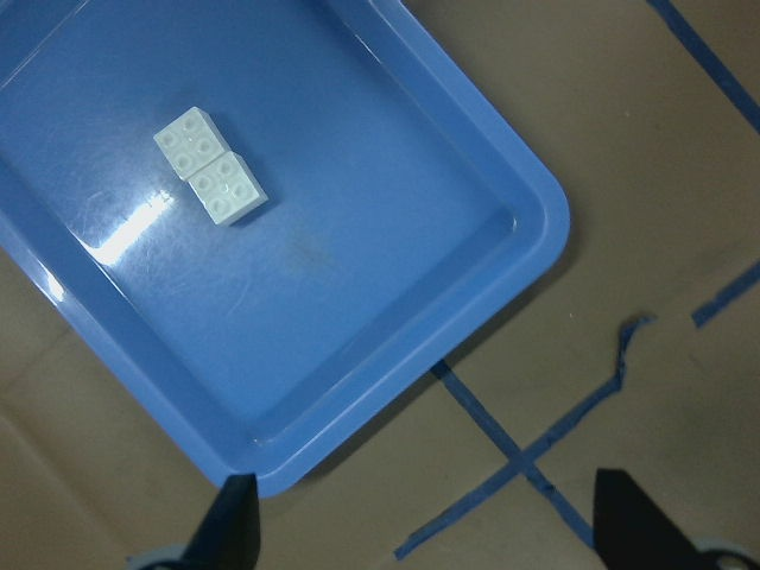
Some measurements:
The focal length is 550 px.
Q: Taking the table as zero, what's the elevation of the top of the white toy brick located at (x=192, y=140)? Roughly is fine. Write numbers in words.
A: Two centimetres
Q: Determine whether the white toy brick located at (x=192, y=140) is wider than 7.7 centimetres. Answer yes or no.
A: No
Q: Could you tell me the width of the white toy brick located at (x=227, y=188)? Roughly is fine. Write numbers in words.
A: Three centimetres
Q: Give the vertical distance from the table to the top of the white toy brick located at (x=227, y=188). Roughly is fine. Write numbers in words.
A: Two centimetres
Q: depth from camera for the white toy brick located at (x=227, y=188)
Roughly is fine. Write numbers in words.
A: Thirty-two centimetres
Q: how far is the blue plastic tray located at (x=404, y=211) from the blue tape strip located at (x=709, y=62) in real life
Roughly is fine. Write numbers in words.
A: Twenty centimetres
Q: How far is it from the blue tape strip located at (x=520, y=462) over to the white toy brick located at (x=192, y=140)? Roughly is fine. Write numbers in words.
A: Twenty-eight centimetres
